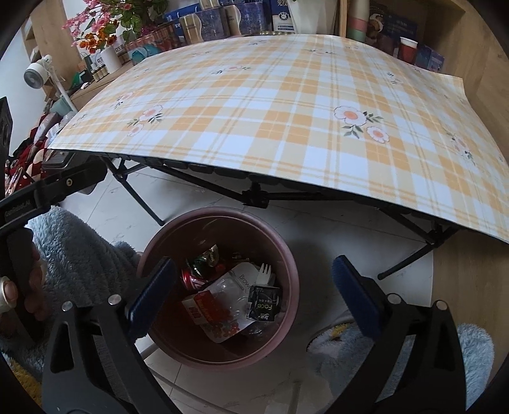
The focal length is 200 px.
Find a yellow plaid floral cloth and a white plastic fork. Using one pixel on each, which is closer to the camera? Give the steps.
Yellow plaid floral cloth: at (327, 111), depth ≈ 19.2 cm
White plastic fork: at (266, 270), depth ≈ 35.8 cm
Depths: 19.2 < 35.8
Closer to the camera: yellow plaid floral cloth
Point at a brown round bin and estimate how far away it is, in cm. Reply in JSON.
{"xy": [235, 230], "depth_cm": 34.8}
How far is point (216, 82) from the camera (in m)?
0.26
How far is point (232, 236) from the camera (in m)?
0.37
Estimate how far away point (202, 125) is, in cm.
19.7
